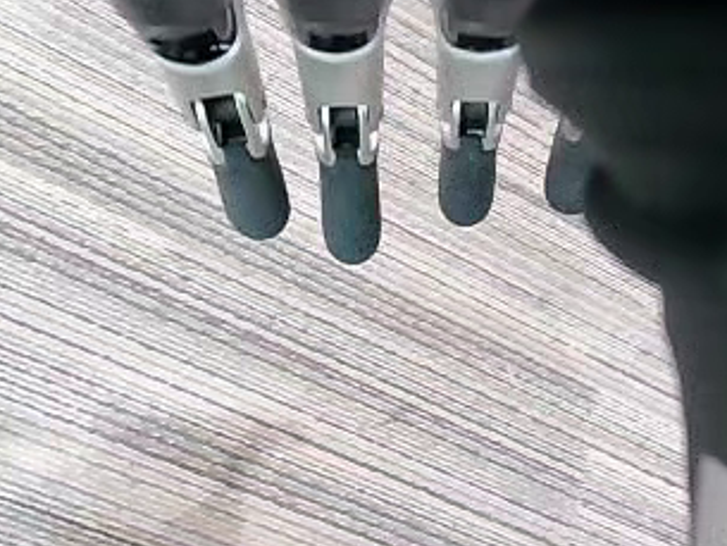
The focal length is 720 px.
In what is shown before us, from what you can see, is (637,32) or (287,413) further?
(287,413)

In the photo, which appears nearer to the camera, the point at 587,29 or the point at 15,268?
the point at 587,29

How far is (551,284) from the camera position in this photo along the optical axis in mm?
530

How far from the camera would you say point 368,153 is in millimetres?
163

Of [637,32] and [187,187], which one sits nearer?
[637,32]

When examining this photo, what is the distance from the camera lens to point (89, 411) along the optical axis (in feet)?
1.312

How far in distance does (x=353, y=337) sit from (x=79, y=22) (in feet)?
0.856

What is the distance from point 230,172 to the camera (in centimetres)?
16.0

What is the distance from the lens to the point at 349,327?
46.8 centimetres

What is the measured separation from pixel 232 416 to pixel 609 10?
397 mm

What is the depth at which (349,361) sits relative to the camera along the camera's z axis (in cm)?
46.0

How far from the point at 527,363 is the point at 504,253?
0.082 meters

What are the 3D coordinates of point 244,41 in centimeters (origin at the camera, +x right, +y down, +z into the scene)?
(-2.1, -4.0, 13.3)

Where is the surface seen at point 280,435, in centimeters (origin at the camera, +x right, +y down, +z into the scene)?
(-5.1, 9.9, 42.8)

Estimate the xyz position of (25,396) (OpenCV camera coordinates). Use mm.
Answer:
(-187, 69, 393)

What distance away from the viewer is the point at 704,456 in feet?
0.208

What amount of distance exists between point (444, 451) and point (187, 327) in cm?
18.1

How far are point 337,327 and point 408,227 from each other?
9.2 cm

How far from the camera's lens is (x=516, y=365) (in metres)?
0.496

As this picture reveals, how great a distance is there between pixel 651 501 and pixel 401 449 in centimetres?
19.5

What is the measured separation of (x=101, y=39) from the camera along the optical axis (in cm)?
47.6
